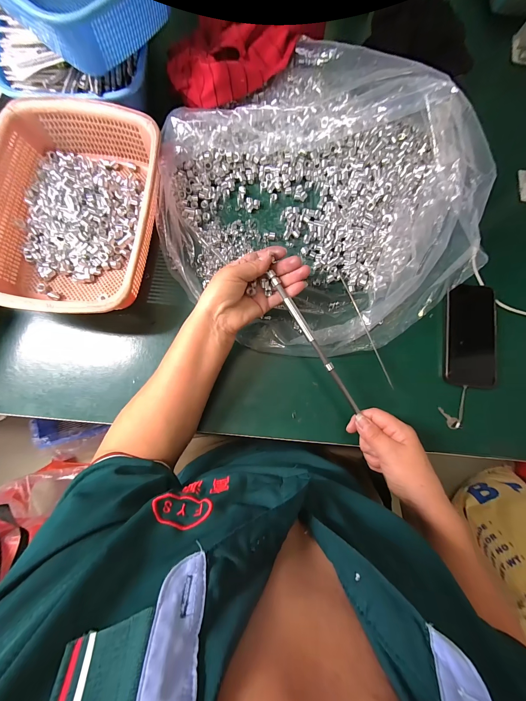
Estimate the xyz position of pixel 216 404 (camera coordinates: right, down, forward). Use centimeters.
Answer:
(-6.8, 7.9, 38.8)

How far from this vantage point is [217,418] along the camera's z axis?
378mm

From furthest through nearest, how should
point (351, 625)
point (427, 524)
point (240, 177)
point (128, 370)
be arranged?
point (240, 177) > point (128, 370) > point (427, 524) > point (351, 625)

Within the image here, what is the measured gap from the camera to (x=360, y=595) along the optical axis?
0.543ft

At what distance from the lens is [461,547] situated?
28.0 cm

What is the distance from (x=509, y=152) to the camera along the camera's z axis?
1.686 ft

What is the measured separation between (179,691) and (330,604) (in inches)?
3.89

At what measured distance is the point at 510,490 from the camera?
3.037ft

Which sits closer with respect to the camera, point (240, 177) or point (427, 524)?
point (427, 524)

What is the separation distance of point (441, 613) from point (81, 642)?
0.740ft

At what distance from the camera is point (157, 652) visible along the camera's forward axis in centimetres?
11.8

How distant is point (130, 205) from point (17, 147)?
0.160m

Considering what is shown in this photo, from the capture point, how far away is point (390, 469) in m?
0.308

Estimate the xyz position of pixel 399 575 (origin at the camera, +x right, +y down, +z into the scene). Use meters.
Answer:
(0.104, 0.171, 0.199)

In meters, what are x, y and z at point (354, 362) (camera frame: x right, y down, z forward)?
(0.141, 0.019, 0.406)

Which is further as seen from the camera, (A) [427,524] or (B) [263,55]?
(B) [263,55]

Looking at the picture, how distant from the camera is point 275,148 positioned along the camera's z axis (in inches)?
16.72

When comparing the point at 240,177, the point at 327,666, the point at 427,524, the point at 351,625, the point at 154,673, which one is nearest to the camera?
the point at 154,673

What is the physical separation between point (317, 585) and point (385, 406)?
0.277 meters

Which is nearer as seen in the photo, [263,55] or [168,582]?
[168,582]

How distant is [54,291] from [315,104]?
0.484 metres

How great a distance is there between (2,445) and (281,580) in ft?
4.611

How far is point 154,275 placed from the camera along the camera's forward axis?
1.346 ft
